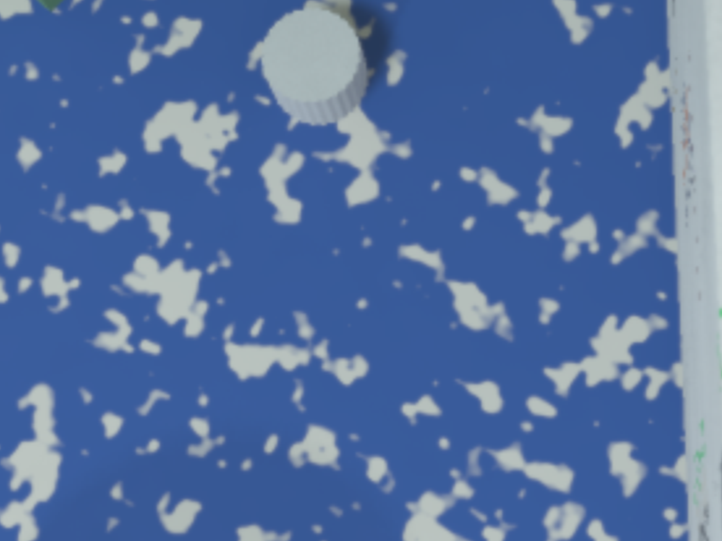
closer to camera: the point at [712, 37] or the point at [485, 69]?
point at [712, 37]
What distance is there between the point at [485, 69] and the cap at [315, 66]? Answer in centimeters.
3.8
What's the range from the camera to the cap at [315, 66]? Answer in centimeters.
53.8
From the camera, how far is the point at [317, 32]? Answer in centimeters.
53.9
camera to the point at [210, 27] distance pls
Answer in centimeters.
56.0
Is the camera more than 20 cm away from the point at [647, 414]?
yes
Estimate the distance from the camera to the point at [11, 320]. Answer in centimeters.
55.0
